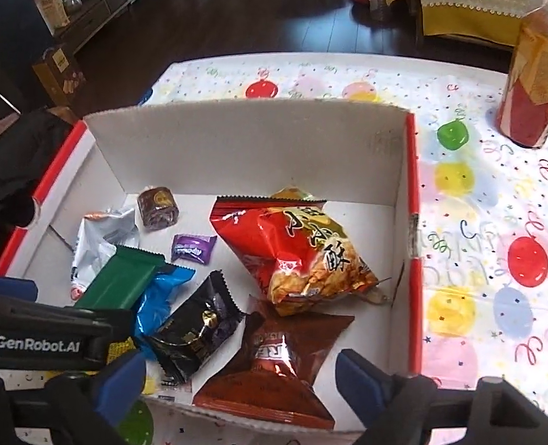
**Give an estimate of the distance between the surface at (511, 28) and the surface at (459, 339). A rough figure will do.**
188 centimeters

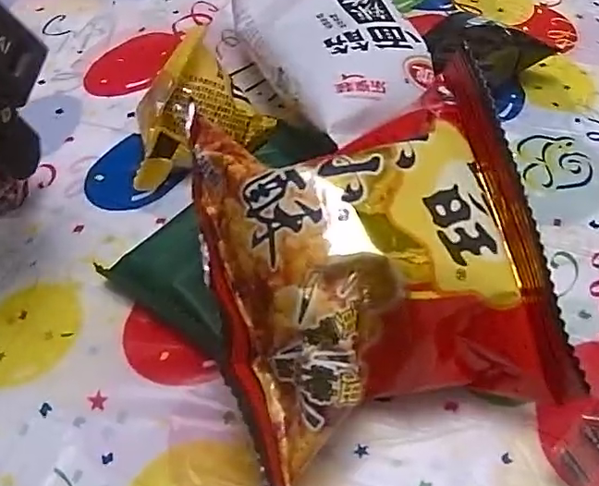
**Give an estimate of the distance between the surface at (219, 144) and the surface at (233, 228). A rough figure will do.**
3 centimeters

